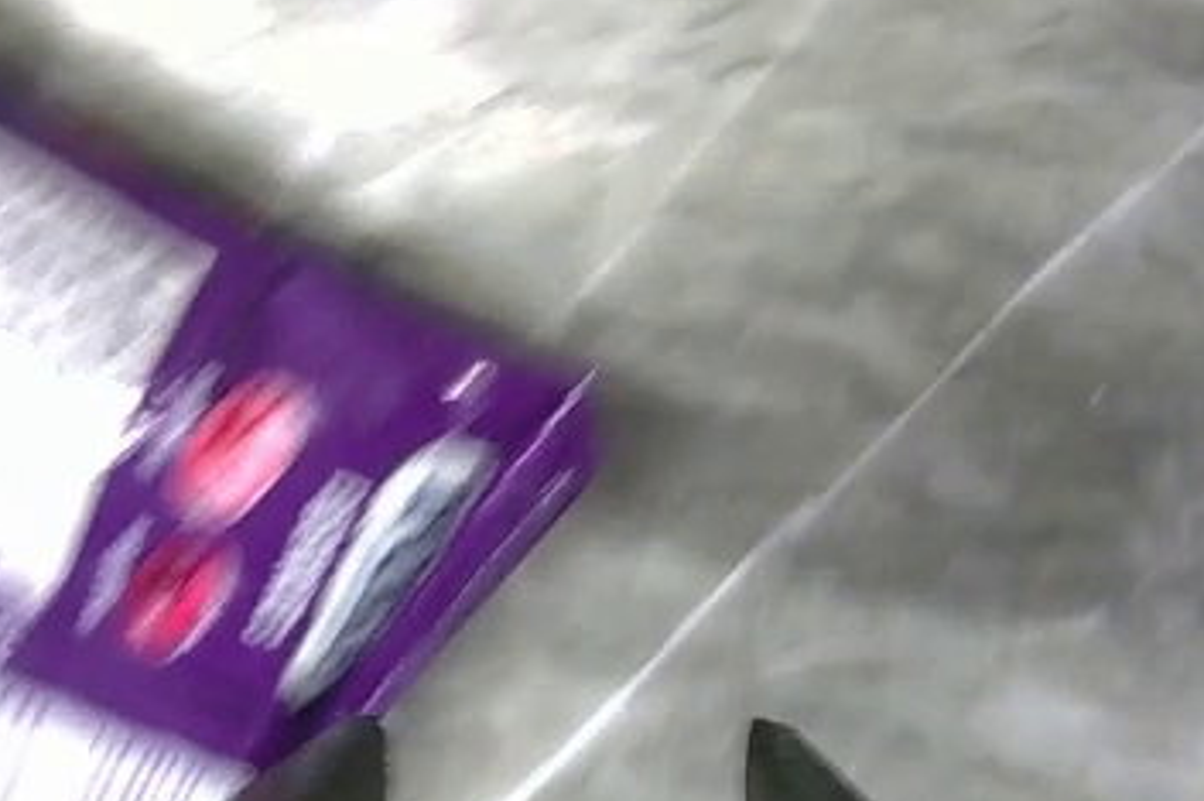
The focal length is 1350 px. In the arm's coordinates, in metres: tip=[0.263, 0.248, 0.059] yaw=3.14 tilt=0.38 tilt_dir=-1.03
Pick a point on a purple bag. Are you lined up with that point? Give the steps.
Purple bag: at (76, 498)
Where the gripper would land: (634, 567)
Offset right in the picture ≈ -0.059 m
Offset up in the picture ≈ 0.022 m
Picture right, in the arm's axes = (cos(yaw), sin(yaw)) = (cos(3.14), sin(3.14)) = (-1.000, 0.002)
Picture up, in the arm's axes = (-sin(yaw), cos(yaw)) = (-0.002, -1.000)
Move = offset right · picture right + offset up · picture up = -0.059 · (-1.000, 0.002) + 0.022 · (-0.002, -1.000) = (0.059, -0.022) m
Goal = tip + move = (0.263, 0.248) + (0.059, -0.022) = (0.322, 0.226) m
Length of the move = √(0.059² + (-0.022)²) = 0.063 m
Lined up (within 0.02 m)? 0.063 ≥ 0.02, so no
